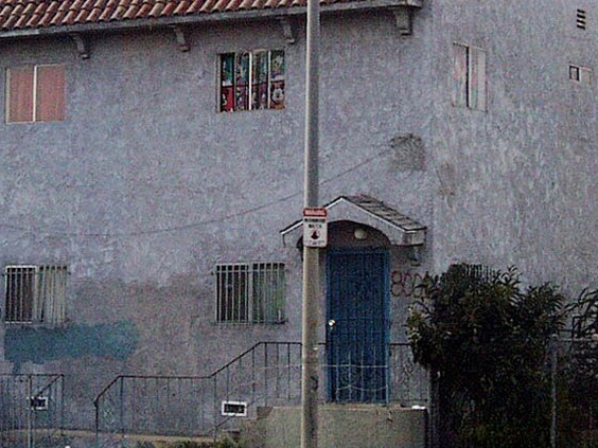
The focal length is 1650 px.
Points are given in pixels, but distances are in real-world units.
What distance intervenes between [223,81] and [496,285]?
6084 mm

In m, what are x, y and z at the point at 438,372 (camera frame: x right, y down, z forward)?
(1.91, 2.03, 22.74)

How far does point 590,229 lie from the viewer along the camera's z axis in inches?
1114

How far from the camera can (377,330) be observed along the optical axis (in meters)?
24.4

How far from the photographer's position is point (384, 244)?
958 inches

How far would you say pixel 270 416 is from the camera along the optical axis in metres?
23.3

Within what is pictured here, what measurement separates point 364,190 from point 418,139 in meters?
1.15

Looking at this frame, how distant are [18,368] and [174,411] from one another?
3151mm

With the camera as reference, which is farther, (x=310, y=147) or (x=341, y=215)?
(x=341, y=215)

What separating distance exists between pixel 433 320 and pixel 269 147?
447cm

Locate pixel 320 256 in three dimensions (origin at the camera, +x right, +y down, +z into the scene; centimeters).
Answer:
(33, 49, 2479)

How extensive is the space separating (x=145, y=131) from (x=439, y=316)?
259 inches

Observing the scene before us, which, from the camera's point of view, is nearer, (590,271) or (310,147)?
(310,147)

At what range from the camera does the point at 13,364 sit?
27.4 metres

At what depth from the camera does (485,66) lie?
84.0 ft

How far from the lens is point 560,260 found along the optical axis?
27376 mm

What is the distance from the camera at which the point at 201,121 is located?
85.8ft

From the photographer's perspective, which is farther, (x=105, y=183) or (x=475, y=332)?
(x=105, y=183)

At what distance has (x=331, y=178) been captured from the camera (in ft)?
82.2

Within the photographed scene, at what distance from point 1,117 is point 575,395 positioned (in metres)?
11.3

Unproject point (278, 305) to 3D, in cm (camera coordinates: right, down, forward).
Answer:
(-32, 125, 2529)
